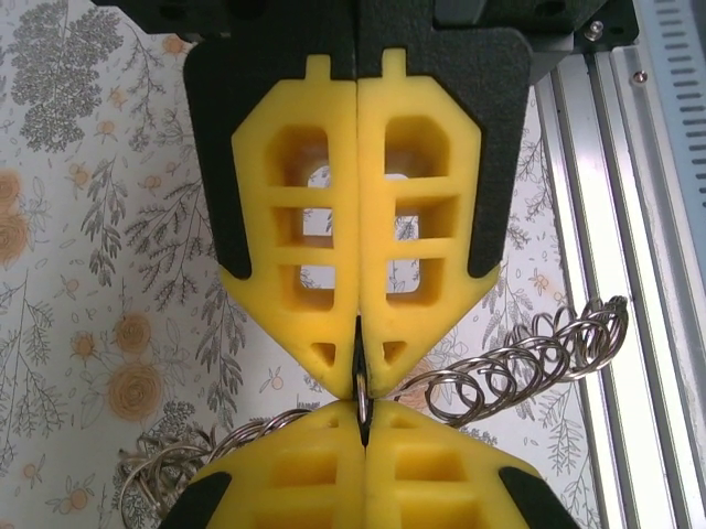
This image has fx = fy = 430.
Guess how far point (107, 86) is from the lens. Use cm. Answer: roughly 36.8 cm
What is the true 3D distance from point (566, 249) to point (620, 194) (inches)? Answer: roughly 2.4 in
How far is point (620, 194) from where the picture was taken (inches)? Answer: roughly 12.3 in
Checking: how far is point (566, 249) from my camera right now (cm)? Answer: roughly 30.6 cm
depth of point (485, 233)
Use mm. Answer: roughly 77 mm
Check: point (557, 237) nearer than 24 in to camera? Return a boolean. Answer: true
